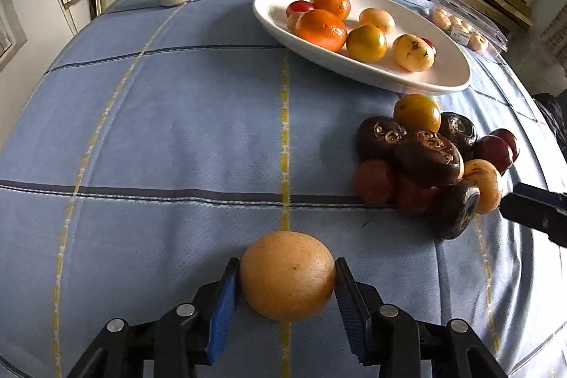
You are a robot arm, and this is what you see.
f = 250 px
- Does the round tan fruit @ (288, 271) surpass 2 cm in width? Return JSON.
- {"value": true}
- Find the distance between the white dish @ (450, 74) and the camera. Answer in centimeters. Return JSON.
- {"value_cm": 20.2}
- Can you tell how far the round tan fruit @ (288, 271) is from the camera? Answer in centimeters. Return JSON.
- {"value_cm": 9.6}
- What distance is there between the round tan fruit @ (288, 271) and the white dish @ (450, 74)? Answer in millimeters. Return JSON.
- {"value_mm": 268}
